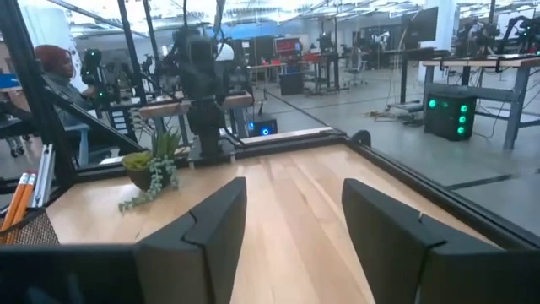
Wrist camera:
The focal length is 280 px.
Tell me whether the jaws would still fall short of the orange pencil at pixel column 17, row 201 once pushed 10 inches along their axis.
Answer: no
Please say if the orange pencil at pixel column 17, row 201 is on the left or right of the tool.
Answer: left
